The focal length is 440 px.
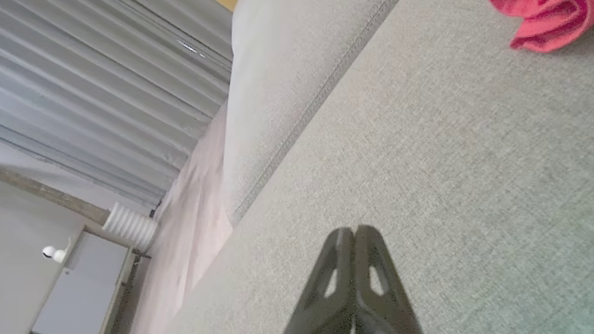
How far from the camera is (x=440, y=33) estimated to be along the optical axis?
260 mm

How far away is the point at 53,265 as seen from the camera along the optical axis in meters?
3.08

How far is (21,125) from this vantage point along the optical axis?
3.83 metres

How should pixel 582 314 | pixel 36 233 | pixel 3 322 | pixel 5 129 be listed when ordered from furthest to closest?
pixel 5 129
pixel 36 233
pixel 3 322
pixel 582 314

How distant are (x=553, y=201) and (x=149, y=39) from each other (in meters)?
3.81

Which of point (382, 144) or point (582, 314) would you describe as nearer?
point (582, 314)

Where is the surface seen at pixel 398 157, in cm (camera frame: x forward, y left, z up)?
(22.8, -5.4, 0.5)

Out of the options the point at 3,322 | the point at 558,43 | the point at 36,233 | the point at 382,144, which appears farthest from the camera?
the point at 36,233

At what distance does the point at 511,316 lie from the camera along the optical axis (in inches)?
5.15

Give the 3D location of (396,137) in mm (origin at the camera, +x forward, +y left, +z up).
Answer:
(240, -55, 17)

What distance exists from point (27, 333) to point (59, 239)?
1.16m

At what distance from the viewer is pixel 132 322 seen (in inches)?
105.91

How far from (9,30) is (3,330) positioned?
2207 millimetres

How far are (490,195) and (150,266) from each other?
3.18m

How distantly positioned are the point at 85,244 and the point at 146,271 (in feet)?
1.38

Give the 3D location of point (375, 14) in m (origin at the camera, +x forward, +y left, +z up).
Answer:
(0.546, -0.098, 0.187)

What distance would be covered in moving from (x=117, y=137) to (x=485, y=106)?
13.406ft

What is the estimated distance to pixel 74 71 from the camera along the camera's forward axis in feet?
12.09

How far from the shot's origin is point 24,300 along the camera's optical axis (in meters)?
2.77

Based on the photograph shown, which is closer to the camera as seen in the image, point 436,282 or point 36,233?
point 436,282

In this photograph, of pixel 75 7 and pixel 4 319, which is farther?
pixel 75 7

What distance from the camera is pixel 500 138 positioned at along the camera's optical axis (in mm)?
172

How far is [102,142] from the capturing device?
3.96 metres
